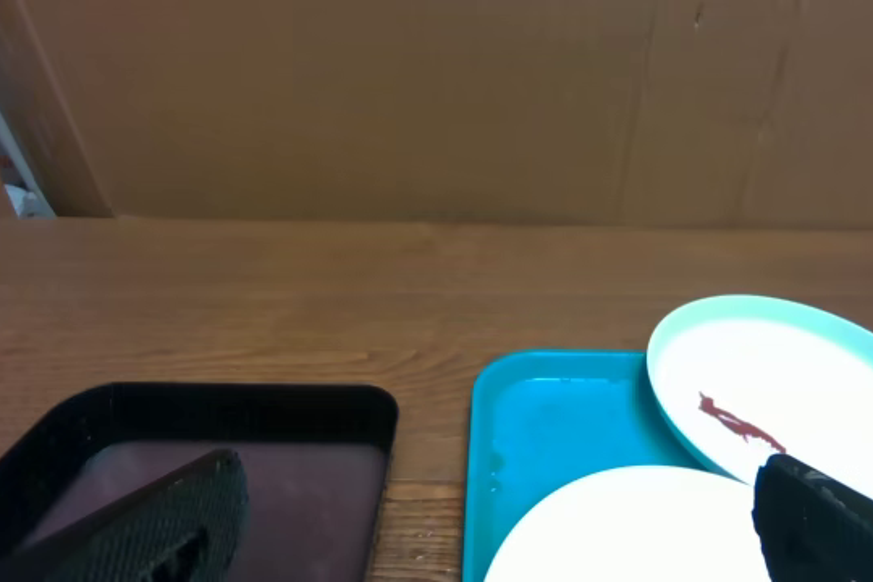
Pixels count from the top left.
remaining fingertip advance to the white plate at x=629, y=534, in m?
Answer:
about 0.113 m
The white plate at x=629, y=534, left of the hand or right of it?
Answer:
right
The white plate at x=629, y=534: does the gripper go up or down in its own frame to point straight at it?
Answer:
down
